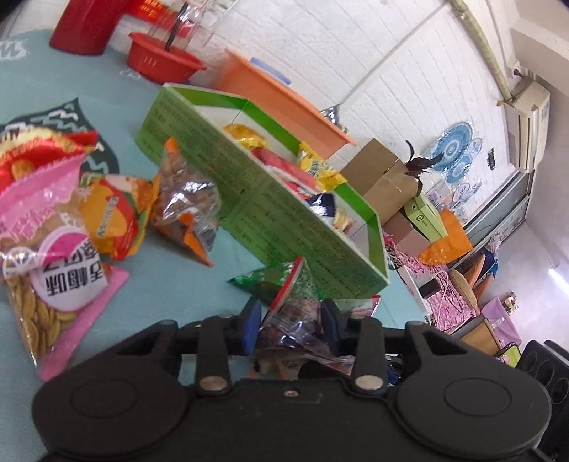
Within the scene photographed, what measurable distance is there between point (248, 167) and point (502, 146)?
1810 mm

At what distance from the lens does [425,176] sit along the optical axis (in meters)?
1.17

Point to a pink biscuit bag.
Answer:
(53, 277)

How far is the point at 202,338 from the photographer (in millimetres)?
80

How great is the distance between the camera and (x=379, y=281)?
0.713 feet

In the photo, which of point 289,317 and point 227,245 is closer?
point 289,317

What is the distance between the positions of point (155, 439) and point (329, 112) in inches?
20.89

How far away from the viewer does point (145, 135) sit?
216 mm

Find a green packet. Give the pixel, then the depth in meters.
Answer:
(263,281), 0.187 meters

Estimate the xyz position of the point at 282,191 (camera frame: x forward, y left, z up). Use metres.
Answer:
(0.205, 0.007, 0.041)

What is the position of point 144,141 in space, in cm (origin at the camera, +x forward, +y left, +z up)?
(21.9, 14.5, 10.0)

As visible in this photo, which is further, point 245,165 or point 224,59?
point 224,59

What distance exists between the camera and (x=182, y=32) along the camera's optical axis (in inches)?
14.95

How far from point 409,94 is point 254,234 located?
0.87 metres

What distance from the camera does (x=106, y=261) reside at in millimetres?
130

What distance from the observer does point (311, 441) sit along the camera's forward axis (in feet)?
0.14

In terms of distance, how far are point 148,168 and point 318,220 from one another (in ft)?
0.54

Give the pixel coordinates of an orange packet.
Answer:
[107,220]

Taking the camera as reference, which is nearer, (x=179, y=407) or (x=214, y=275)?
(x=179, y=407)

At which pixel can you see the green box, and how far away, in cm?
(285, 210), 21.1 cm

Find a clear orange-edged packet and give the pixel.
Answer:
(185, 199)

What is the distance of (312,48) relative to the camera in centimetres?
55.3
